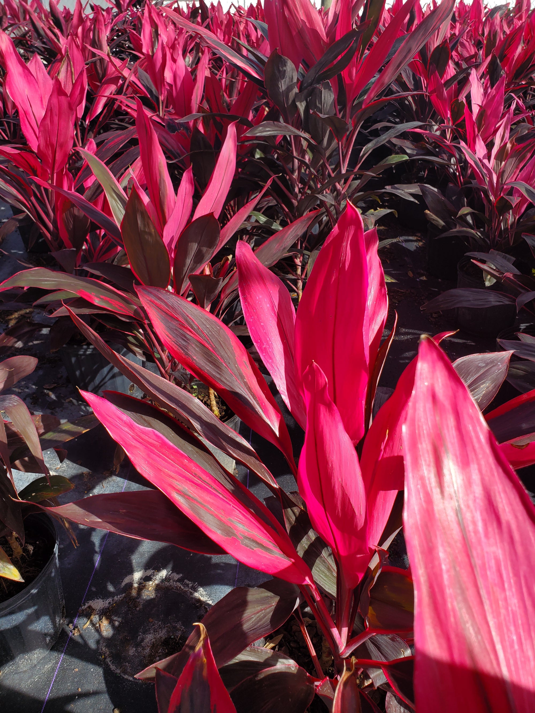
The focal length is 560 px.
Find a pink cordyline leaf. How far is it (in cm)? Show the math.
Position in the image: (338, 321)
Edges: (349, 203), (351, 438)
Span in pixels = √((351 - 349)² + (438 - 203)²) = 235 px
Actual span ≈ 26.1 cm
Depth = focal length · actual span / span in pixels = 560 · 26.1 / 235 = 62.2 cm
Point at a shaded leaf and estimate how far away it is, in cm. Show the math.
Position in the image: (139, 518)
Edges: (46, 508), (222, 550)
Span in pixels = √((222 - 46)² + (550 - 508)²) = 181 px
Actual span ≈ 20.6 cm
Depth = focal length · actual span / span in pixels = 560 · 20.6 / 181 = 63.7 cm
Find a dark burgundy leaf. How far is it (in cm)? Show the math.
Position in the image: (183, 407)
Edges: (71, 316), (277, 485)
Span in pixels = √((277 - 71)² + (485 - 316)²) = 266 px
Actual span ≈ 32.7 cm
Depth = focal length · actual span / span in pixels = 560 · 32.7 / 266 = 68.8 cm
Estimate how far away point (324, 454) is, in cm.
53.5
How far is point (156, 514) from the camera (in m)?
0.641
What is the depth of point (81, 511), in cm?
61.8
